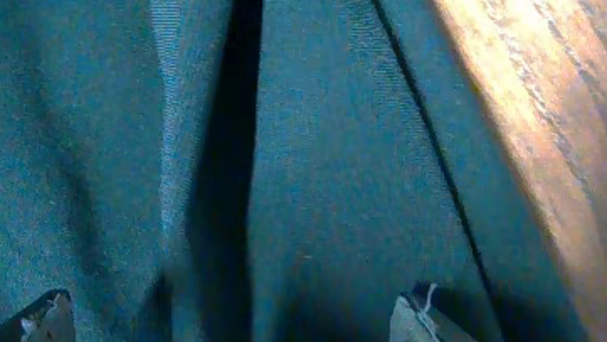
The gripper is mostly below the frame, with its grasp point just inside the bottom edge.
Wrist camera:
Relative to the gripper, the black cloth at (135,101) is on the left.
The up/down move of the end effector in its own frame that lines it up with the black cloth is 2.4 cm up.
